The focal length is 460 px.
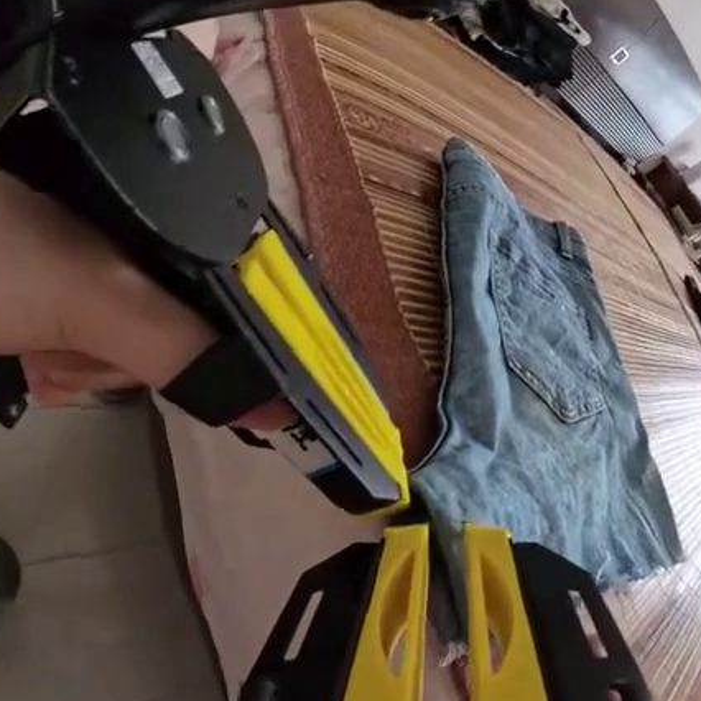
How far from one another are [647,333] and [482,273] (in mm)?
661

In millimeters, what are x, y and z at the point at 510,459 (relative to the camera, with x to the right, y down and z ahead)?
(138, 91, 374)

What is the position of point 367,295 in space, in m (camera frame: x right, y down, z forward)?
(0.014, -0.047, 0.396)

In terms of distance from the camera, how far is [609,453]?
50.6 centimetres

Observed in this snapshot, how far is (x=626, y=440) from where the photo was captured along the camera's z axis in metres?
0.544

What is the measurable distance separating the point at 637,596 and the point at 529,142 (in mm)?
1049

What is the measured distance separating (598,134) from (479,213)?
251.4 cm

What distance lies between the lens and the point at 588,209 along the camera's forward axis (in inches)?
42.54

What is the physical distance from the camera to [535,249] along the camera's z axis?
644 mm

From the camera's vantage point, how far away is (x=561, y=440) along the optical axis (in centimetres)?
44.9

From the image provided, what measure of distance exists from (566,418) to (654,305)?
0.818 m

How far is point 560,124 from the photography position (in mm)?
1482

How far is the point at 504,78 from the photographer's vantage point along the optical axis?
1337 mm

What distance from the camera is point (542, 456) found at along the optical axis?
408 millimetres

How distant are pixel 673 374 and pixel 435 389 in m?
0.821

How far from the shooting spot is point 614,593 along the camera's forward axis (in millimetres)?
377

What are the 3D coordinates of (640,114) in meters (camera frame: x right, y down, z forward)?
(1.629, -1.570, 2.348)

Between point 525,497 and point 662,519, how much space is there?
325 mm
